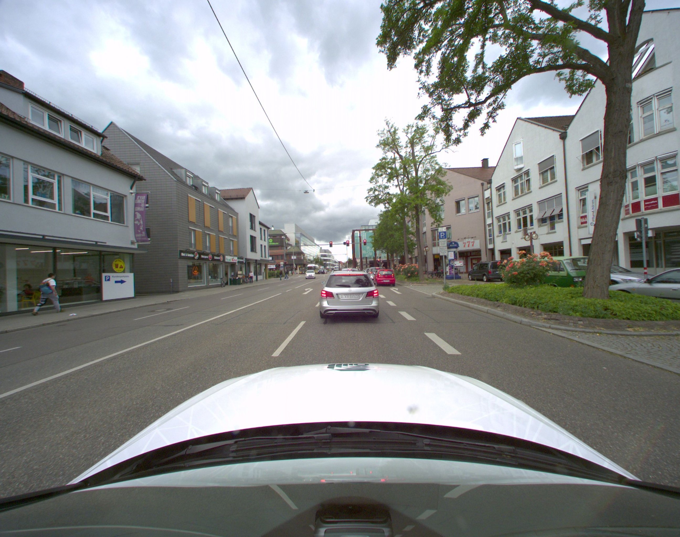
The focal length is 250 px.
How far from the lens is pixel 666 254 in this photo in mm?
16891

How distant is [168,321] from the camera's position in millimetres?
7986

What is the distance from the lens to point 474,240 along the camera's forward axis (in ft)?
115

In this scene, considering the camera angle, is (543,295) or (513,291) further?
(513,291)

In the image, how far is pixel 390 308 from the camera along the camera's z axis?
9432 millimetres

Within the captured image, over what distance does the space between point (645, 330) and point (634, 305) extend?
979mm

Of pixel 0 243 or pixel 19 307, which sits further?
pixel 19 307

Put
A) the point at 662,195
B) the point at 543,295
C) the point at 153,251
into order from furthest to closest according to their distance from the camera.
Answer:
the point at 153,251, the point at 662,195, the point at 543,295

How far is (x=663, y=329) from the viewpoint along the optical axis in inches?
215

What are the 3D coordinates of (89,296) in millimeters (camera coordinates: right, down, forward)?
(-14335, 1650, 14275)

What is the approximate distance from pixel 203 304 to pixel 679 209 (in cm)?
2491

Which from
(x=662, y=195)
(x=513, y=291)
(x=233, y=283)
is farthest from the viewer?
(x=233, y=283)

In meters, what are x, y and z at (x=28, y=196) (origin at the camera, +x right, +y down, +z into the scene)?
(-13.89, -3.06, 11.19)

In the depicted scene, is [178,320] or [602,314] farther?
[178,320]

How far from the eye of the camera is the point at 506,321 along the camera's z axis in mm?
7054

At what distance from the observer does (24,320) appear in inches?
371

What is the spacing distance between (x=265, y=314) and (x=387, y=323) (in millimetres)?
4231

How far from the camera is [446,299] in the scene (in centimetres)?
1201

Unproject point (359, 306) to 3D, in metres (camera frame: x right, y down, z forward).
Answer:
(0.40, 1.08, 7.04)

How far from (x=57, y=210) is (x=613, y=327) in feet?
70.2

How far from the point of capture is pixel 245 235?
34779 mm

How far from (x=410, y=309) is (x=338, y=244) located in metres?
37.5

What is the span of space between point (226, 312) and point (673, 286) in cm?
1417
